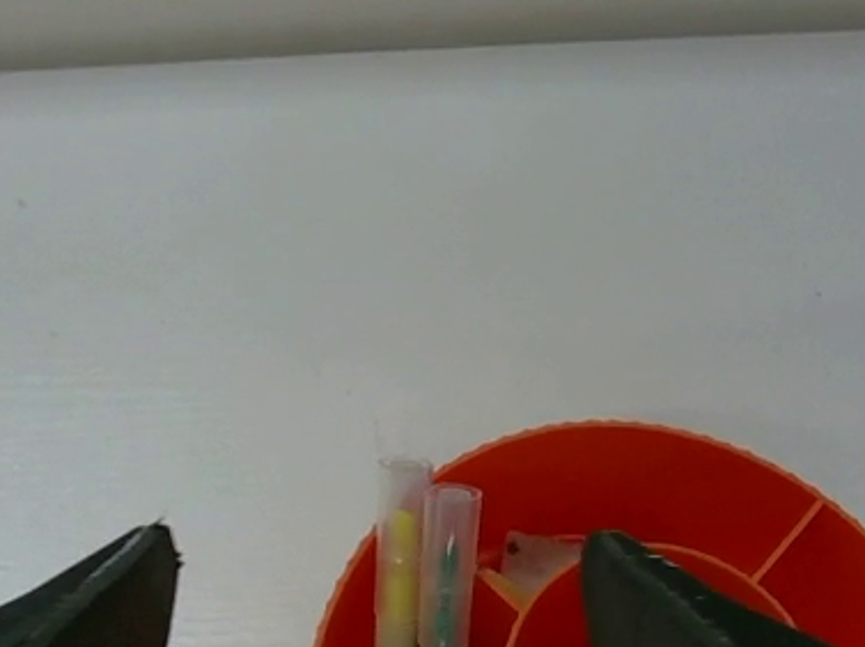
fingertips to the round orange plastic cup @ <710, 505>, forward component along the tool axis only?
~2.3 inches
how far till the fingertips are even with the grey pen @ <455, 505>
~1.7 inches
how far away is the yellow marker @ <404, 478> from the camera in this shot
~8.6 inches
